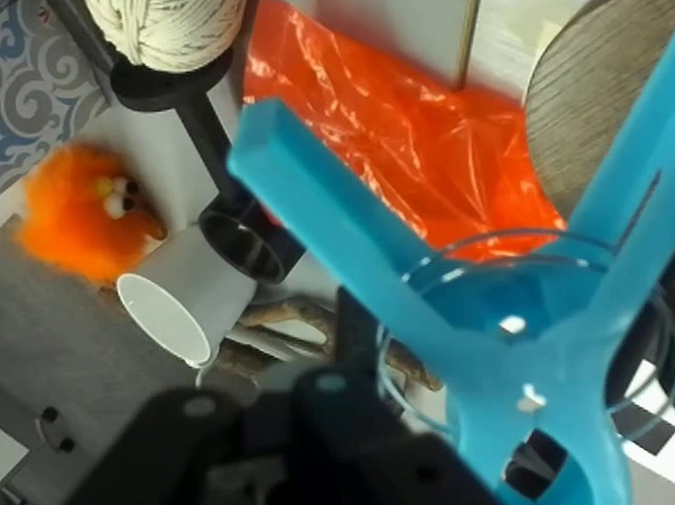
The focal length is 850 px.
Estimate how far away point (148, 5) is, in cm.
39.6
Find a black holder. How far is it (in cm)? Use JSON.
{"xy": [257, 247], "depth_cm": 56.6}
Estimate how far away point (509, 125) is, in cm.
39.8
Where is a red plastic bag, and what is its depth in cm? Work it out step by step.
Position in the image: (428, 141)
Edge pixels: (245, 76), (553, 208)
Apparent size = sqrt((553 - 245)^2 + (208 - 76)^2) = 335 px
Physical size: about 16.8 cm
Depth = focal length * physical size / apparent size = 850 * 16.8 / 335 = 42.6 cm
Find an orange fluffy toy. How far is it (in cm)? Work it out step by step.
Position in the image: (92, 228)
Edge pixels: (41, 259), (128, 176)
Apparent size = sqrt((128 - 41)^2 + (259 - 176)^2) = 120 px
Physical size: about 9.5 cm
Depth = focal length * physical size / apparent size = 850 * 9.5 / 120 = 67.3 cm
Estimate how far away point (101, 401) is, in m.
4.29
